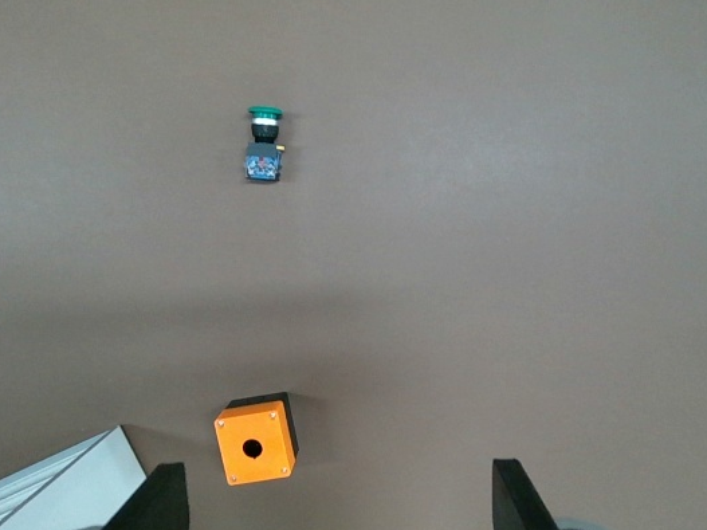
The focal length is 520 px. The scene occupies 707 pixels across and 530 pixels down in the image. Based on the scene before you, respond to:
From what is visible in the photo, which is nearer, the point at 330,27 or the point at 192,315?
the point at 330,27

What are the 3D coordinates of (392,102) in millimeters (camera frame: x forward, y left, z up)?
(589, -44, 183)

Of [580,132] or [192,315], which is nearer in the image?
[580,132]

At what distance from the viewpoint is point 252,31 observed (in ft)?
1.94

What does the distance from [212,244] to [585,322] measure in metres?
0.45

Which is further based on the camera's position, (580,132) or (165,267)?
(165,267)

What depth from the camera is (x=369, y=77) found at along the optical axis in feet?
1.93

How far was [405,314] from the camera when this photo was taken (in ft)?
2.00

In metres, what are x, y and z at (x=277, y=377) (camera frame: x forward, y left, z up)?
(0.626, 0.092, -0.136)

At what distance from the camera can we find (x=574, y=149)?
58.2 cm

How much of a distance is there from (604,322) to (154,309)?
21.01 inches

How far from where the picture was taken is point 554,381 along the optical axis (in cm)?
60.7

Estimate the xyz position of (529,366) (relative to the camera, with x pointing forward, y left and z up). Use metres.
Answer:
(0.607, -0.210, -0.122)

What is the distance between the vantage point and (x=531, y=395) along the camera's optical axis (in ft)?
2.00

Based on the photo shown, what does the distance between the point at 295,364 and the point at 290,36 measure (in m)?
0.38

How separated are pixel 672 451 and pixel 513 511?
24.43 inches

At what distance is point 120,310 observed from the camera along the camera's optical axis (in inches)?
24.77

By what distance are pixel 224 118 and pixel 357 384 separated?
346 millimetres

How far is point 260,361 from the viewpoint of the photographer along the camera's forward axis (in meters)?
0.62

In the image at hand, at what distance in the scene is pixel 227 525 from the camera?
64.7cm

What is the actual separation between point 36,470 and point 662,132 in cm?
82.2
